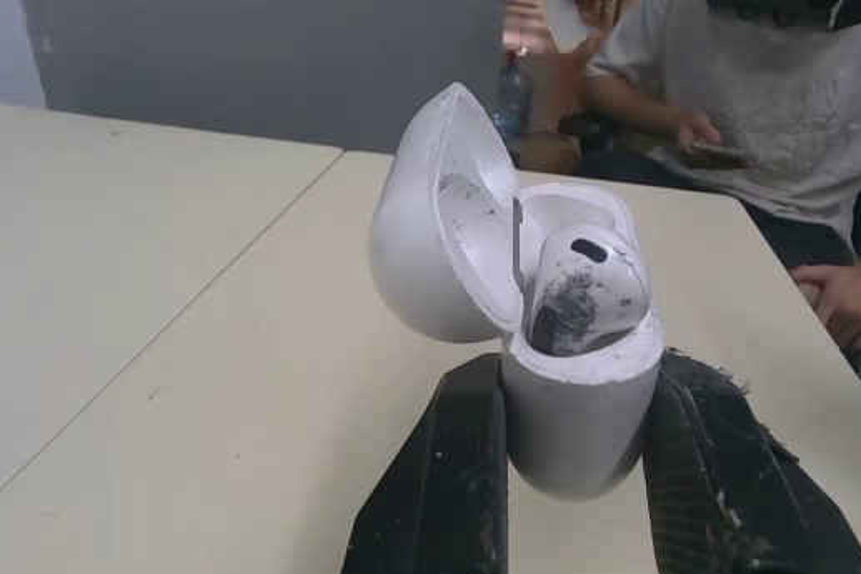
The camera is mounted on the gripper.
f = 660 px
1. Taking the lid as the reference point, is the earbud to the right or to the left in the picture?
Right
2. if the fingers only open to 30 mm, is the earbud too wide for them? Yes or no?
No
